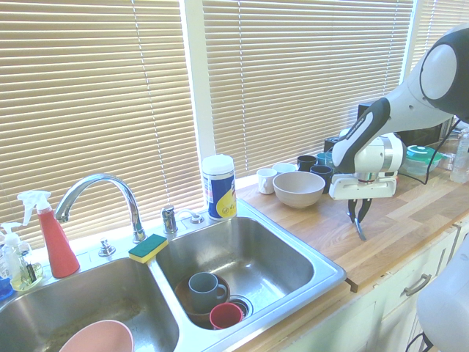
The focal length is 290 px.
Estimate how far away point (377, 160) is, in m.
0.722
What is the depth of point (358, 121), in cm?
65.6
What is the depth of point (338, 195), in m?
0.893
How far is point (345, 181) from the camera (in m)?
0.873
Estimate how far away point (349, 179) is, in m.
0.871
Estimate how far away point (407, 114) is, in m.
0.550
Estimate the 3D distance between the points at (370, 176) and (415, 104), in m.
0.344
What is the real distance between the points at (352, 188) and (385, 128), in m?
0.324
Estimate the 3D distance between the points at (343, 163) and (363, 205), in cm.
26.9
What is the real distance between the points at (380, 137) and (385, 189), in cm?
22.2
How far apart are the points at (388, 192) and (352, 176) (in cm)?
12.8
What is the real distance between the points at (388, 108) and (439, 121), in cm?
9.1
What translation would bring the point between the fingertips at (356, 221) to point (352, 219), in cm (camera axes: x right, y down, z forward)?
-2.2, -1.0, -1.7
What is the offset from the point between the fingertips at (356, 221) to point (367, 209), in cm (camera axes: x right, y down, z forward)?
2.2, -4.5, -3.2
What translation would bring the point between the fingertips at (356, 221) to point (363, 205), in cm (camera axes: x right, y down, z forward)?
1.0, -5.7, -3.3
